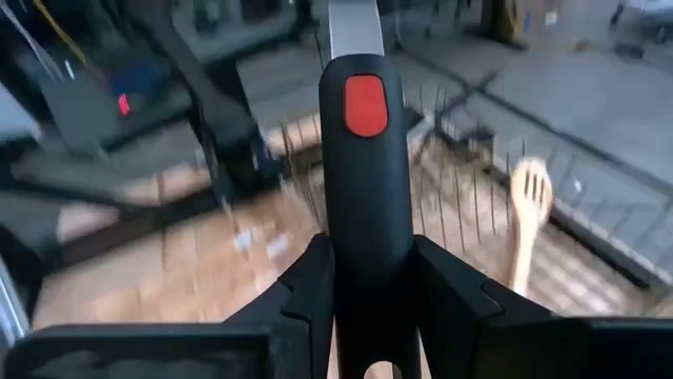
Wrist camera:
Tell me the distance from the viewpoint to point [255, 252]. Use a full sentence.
From where the picture was taken, point [255, 252] is about 52.3 cm away.
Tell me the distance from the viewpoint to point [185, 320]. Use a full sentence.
From where the picture was taken, point [185, 320] is about 44.8 cm away.
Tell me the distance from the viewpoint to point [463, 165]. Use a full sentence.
From where the picture was taken, point [463, 165] is about 60.1 cm away.
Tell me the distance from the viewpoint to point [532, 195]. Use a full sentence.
From where the picture was taken, point [532, 195] is about 42.0 cm away.
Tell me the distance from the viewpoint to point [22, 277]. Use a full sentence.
From where the picture was taken, point [22, 277] is about 51.9 cm away.
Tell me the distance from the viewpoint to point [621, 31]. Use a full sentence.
From where the picture was taken, point [621, 31] is about 277.4 cm away.
